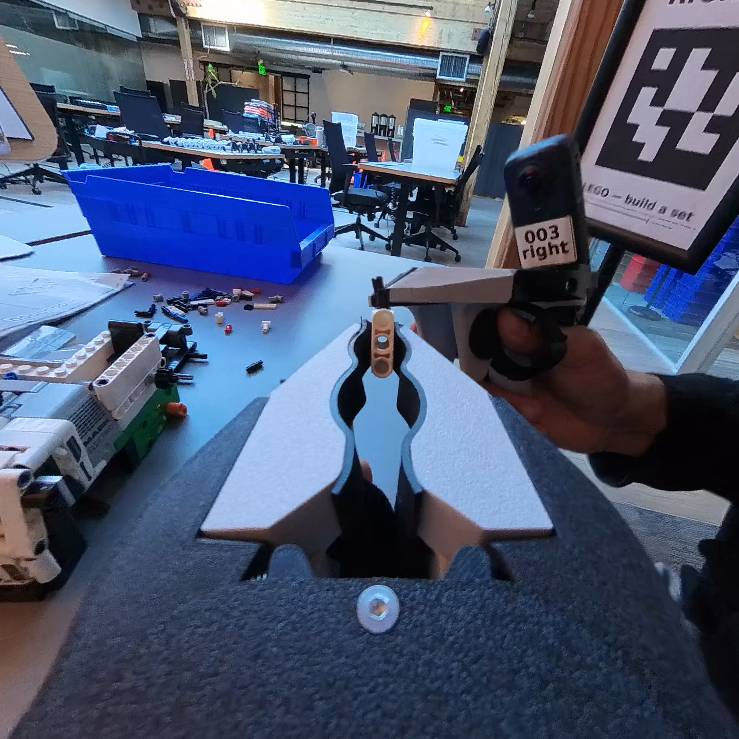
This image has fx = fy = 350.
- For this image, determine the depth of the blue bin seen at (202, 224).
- The depth is 449 millimetres.
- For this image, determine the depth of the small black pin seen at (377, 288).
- The depth is 151 millimetres.
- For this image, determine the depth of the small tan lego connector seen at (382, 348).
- The depth is 124 millimetres.
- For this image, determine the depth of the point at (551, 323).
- The depth is 179 millimetres.
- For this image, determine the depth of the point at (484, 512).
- The depth is 66 millimetres.
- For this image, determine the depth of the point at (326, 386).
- The depth is 100 millimetres.
